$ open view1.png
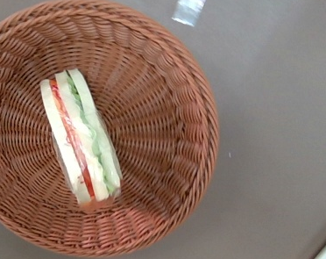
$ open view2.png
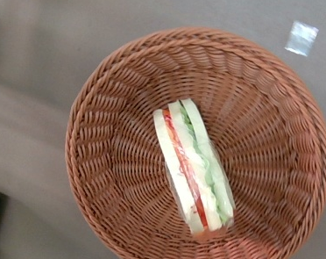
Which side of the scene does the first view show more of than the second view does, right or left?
right
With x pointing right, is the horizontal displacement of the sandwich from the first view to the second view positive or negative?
positive
